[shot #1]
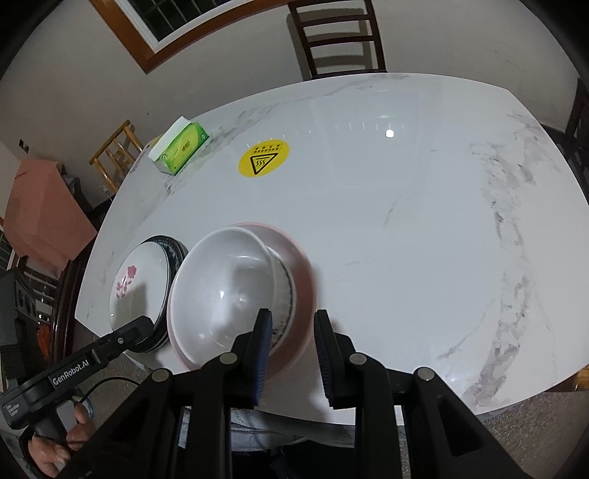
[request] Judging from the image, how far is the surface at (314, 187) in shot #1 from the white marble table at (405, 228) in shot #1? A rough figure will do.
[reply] 138 mm
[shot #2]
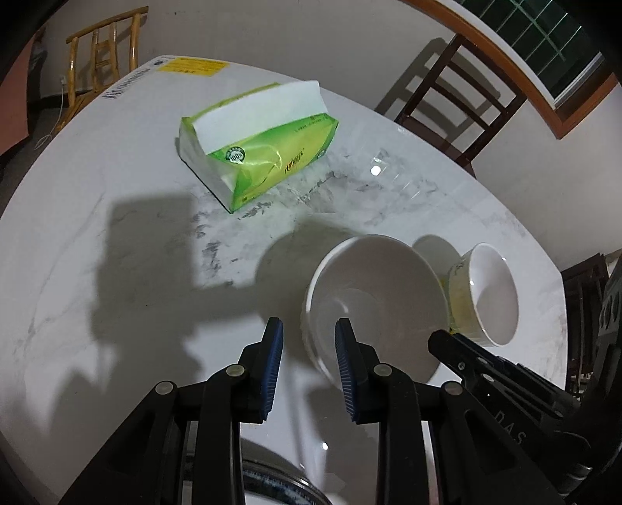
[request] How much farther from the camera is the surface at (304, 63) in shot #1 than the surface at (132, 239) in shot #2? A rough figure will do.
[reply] 646 mm
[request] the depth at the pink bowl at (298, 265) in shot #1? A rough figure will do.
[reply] 171 mm
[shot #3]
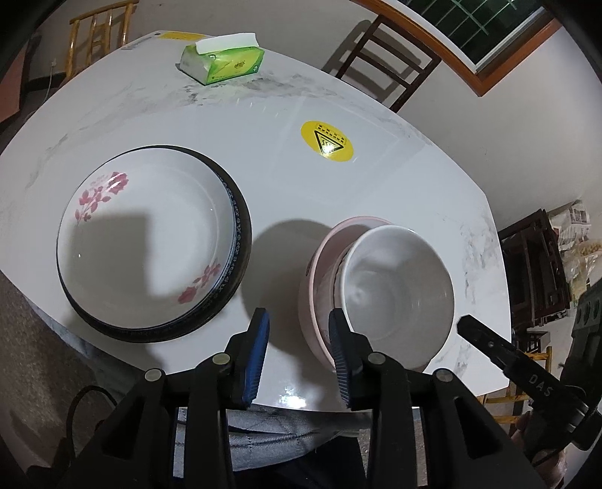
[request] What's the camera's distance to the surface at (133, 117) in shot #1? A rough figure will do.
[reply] 1014 mm
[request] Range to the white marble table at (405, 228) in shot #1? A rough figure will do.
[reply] 241 mm
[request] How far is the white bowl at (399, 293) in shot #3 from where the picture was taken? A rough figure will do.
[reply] 207 mm
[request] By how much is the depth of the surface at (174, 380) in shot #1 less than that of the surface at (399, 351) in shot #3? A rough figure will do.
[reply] 106 mm
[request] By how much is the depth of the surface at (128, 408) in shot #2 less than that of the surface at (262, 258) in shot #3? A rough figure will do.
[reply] 112 mm
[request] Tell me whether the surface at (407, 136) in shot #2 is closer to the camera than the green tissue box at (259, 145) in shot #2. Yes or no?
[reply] no
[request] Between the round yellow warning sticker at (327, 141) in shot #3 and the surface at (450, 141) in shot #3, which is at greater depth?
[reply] the surface at (450, 141) in shot #3
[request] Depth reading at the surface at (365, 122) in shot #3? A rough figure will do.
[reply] 432 mm
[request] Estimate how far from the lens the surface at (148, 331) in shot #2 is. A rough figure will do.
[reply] 151 mm
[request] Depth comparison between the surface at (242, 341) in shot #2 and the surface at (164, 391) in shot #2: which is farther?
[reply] the surface at (242, 341) in shot #2
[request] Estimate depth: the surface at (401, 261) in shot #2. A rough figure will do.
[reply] 176 mm
